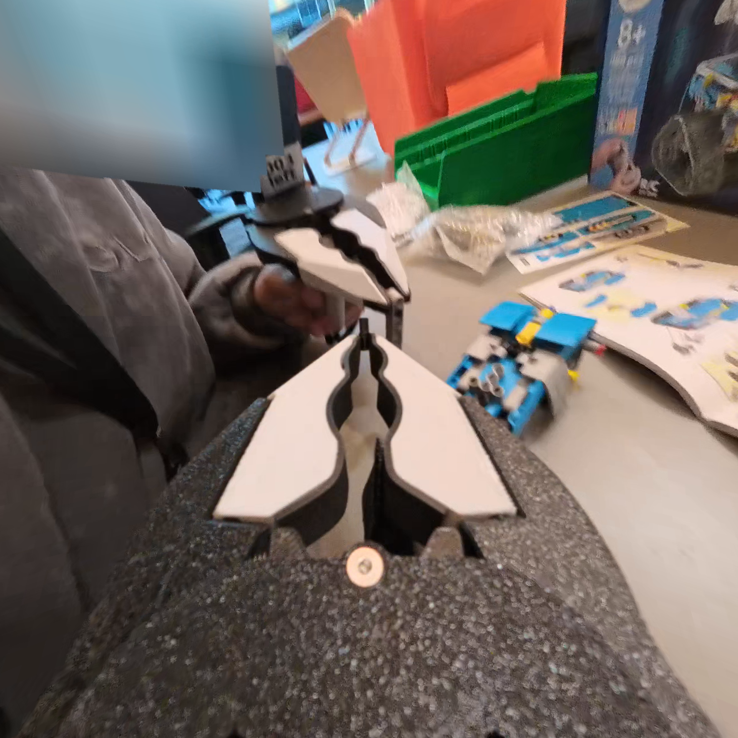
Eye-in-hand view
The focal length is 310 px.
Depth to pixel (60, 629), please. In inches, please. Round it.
6 inches
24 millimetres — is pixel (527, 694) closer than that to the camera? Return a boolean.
false
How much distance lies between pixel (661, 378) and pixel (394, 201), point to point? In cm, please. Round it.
42 centimetres
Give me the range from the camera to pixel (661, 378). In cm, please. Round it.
20 centimetres
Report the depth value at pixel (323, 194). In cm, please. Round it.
24 centimetres
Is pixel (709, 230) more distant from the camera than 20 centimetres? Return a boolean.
true
